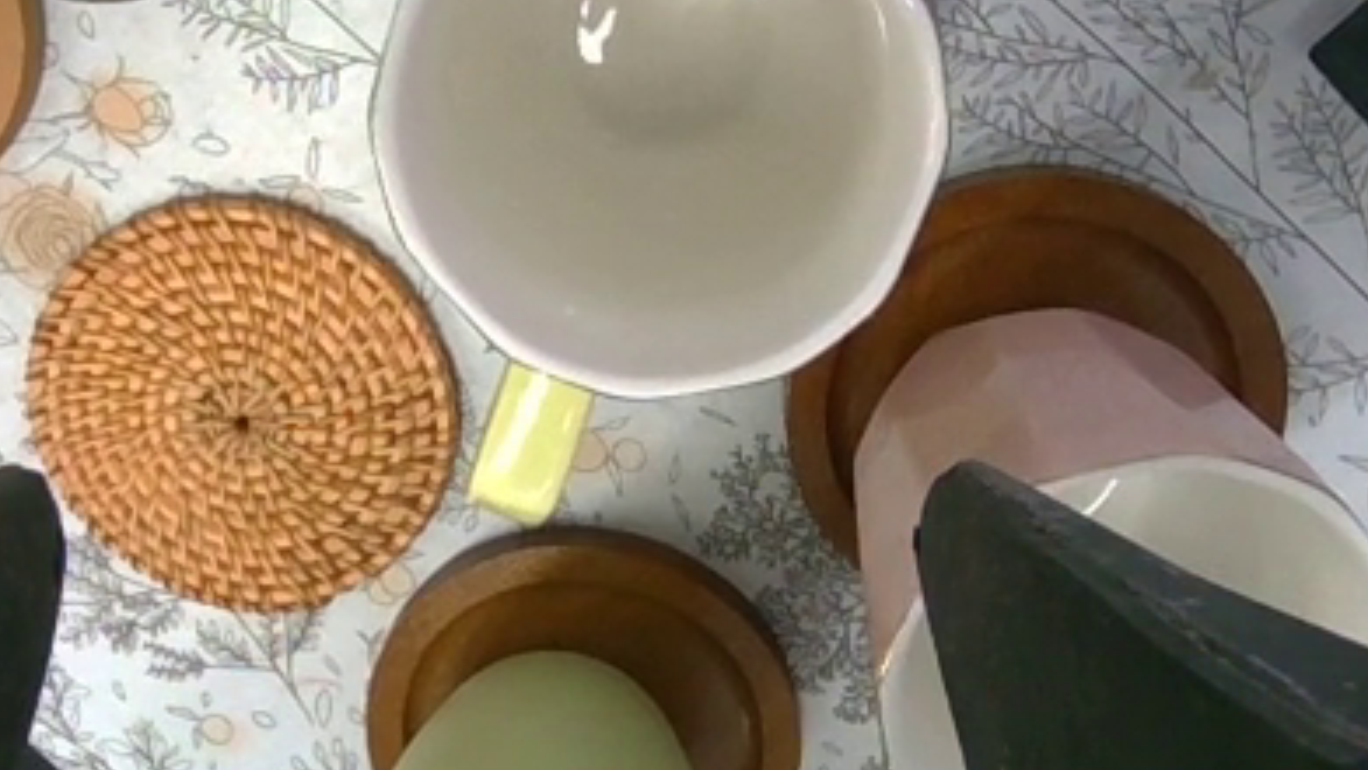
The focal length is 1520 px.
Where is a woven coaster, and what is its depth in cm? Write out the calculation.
Position in the image: (239, 369)
Endpoints: (90, 248), (397, 555)
Size in pixels = √((397 − 90)² + (555 − 248)²) = 434 px
Actual size ≈ 10.6 cm
Depth = focal length × actual size / size in pixels = 1520 × 10.6 / 434 = 37.1 cm
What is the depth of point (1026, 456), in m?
0.239
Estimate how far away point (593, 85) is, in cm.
30.7
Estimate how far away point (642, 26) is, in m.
0.312
